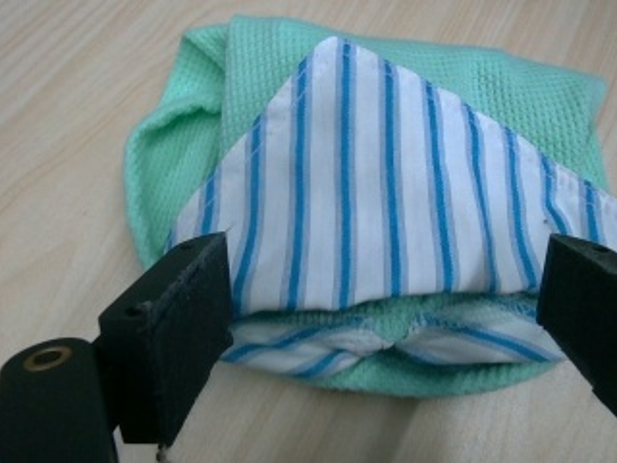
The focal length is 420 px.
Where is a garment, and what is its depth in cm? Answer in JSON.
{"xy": [425, 321], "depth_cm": 12.2}
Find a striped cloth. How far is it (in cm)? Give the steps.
Position in the image: (378, 197)
Endpoints: (229, 152), (545, 360)
Size in the image = √((545 − 229)² + (360 − 152)²) = 378 px
Actual size ≈ 11.6 cm
Distance = focal length × actual size / size in the image = 420 × 11.6 / 378 = 12.9 cm
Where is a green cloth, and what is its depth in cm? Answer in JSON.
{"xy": [240, 56], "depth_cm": 15.8}
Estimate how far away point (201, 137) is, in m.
0.16
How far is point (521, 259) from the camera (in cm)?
12.6
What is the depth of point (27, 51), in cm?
17.1
